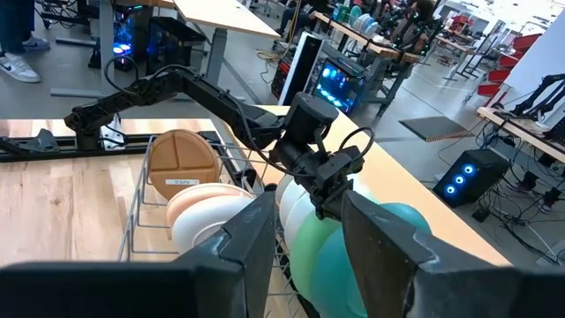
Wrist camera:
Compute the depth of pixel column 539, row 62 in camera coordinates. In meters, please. 3.809 m
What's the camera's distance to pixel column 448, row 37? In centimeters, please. 486.7 cm
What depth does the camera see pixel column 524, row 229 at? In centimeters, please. 244.1 cm
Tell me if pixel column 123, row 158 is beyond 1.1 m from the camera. Nope
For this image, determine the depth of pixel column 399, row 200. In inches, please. 42.2 in
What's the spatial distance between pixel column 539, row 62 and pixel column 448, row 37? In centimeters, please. 144.2 cm
